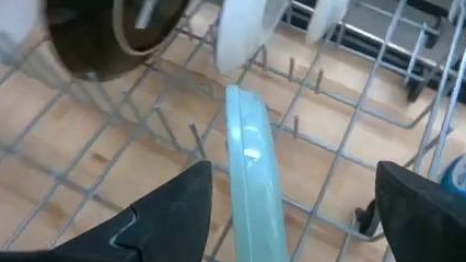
Could you work out how far sideways the hand needs to shift to line up with the teal-green plate at (258, 211)? left by 1.7cm
Moving forward 6cm along where it's aimed, does the hand stay short of the teal-green plate at (258, 211)? True or false? false
wrist view, how much up or down to line the jaws with the teal-green plate at (258, 211)? down by 3.5cm
